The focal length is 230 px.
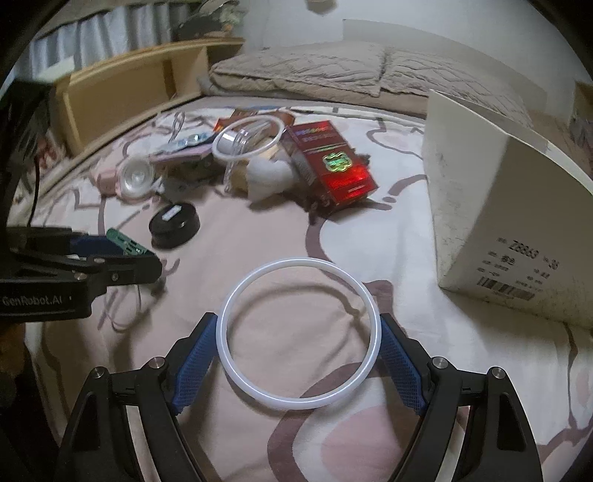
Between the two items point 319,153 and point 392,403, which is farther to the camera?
point 319,153

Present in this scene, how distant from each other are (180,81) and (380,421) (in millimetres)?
1358

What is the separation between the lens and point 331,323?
0.404ft

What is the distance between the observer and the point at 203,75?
28.21 inches

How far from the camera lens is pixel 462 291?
0.436 ft

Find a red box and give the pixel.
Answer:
[330, 167]

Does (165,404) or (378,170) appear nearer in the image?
(165,404)

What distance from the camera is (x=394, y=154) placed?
0.29m

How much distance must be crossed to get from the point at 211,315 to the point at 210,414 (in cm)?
5.2

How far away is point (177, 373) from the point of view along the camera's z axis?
0.210ft

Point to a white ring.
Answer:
(298, 261)

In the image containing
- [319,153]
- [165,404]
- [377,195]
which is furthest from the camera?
[377,195]

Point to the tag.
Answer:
[125,245]

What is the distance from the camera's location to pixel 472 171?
10.4cm

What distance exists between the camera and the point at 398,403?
8.8cm

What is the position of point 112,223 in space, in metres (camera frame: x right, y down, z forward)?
(-0.221, -0.038, 0.203)

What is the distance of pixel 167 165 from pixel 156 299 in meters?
0.21

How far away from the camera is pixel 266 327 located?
0.402 feet

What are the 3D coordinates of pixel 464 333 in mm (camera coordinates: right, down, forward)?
(104, 49, 110)

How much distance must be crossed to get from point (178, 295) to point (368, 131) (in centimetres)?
38.4
